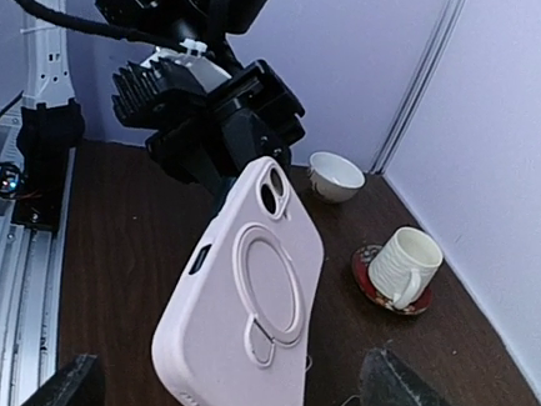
(1) To reach the small white bowl at <335, 176>, which vertical direction in the picture must the phone case at <233, 332> travel?
[a] down
[b] up
Solution: b
(2) Look at the phone case at <233, 332>: is the small white bowl at <335, 176> to its left or its right in the photo?
[a] left
[b] right
Solution: b
(3) In this wrist-camera image, is the small white bowl at <335, 176> farther from the camera than the phone case at <233, 332> or closer to it?
[a] farther
[b] closer
Solution: a
